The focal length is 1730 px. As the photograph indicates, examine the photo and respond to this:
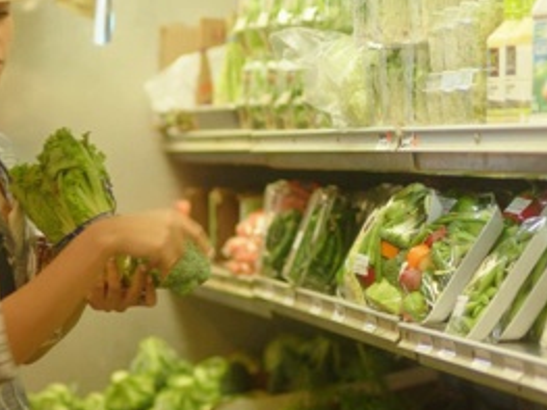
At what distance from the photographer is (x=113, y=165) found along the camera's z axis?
6625mm

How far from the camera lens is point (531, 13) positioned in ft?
11.2

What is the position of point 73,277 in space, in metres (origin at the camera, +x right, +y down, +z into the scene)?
(-0.36, 0.13, 3.13)

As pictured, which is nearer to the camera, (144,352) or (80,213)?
(80,213)

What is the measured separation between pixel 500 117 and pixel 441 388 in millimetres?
2310

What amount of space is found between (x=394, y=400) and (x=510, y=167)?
2.08 meters

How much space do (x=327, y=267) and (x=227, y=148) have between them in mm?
959

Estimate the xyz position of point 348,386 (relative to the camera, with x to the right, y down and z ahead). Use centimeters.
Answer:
(24, 59, 568)

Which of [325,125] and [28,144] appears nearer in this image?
[325,125]

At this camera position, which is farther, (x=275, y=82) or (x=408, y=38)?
(x=275, y=82)

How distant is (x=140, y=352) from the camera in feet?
21.4

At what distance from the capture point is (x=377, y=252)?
4268 mm

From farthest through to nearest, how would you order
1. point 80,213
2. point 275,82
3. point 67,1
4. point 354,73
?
point 67,1, point 275,82, point 354,73, point 80,213

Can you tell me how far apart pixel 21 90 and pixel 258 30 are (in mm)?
1590

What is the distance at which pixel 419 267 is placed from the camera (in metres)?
3.99

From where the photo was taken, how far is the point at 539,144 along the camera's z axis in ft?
10.4

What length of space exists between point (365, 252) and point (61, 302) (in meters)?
1.35

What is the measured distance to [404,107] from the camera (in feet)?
13.3

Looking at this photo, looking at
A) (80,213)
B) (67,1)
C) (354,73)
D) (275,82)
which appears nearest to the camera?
(80,213)

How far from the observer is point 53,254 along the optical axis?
3.67 meters

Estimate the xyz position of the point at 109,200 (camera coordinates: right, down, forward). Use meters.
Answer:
(-0.35, -0.01, 3.73)

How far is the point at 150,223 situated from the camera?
3143mm

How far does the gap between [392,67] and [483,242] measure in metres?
0.56
